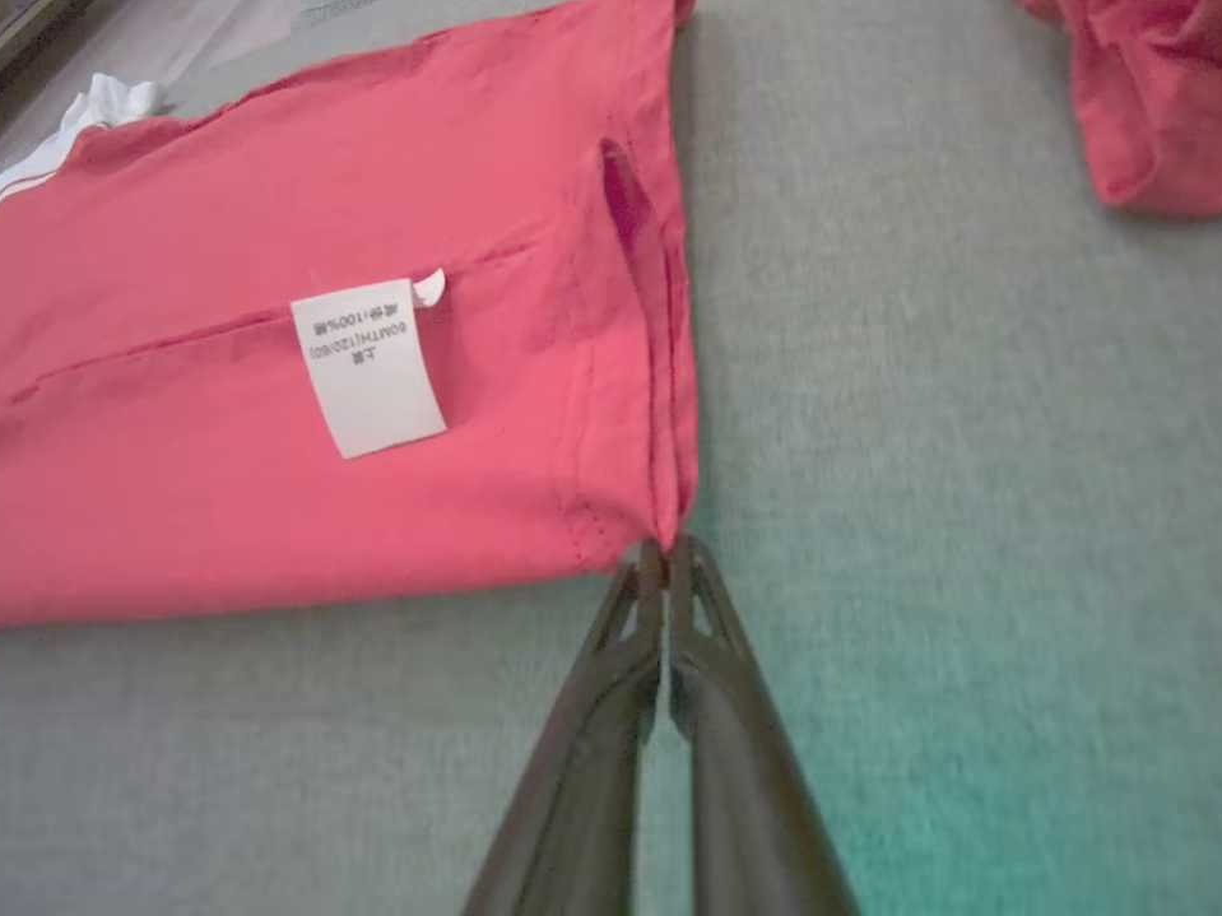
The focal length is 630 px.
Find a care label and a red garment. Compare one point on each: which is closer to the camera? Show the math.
Care label: at (354, 321), depth ≈ 13.9 cm
Red garment: at (116, 480), depth ≈ 16.5 cm
Depths: 13.9 < 16.5
Closer to the camera: care label
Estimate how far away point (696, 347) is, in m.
0.145
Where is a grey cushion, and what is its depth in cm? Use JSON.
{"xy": [1085, 522], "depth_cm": 11.3}
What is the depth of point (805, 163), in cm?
16.3
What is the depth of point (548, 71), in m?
0.197
